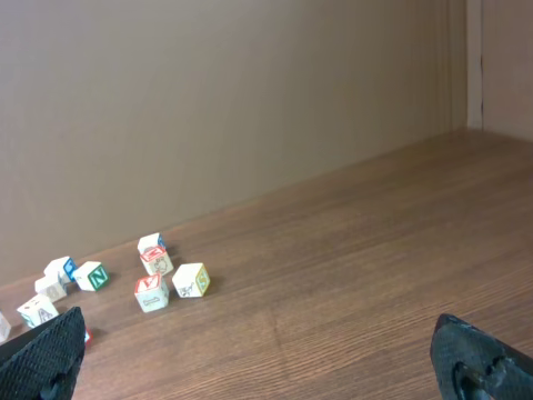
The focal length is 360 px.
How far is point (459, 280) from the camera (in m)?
0.349
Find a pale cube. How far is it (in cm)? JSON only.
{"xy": [191, 279], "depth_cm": 42.3}
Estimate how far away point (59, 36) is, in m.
0.497
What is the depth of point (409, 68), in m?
0.626
